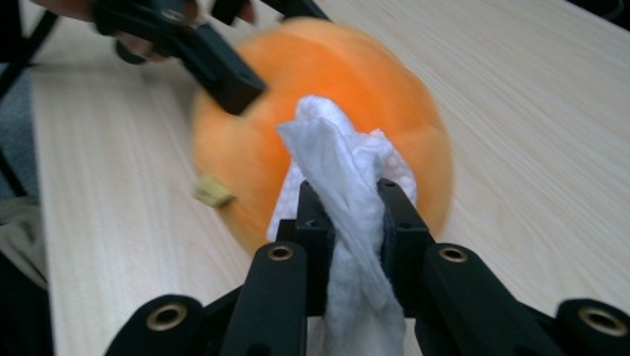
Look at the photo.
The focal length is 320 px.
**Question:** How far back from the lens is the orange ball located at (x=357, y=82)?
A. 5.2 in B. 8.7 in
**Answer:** A. 5.2 in

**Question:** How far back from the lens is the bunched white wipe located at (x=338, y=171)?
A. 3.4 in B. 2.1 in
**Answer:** A. 3.4 in

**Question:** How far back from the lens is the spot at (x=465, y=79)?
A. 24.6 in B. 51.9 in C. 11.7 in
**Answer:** C. 11.7 in

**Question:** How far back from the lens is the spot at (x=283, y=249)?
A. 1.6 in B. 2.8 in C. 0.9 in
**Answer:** B. 2.8 in

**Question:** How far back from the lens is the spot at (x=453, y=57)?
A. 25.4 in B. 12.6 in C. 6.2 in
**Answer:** B. 12.6 in

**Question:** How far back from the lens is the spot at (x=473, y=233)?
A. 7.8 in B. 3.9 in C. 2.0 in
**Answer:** A. 7.8 in

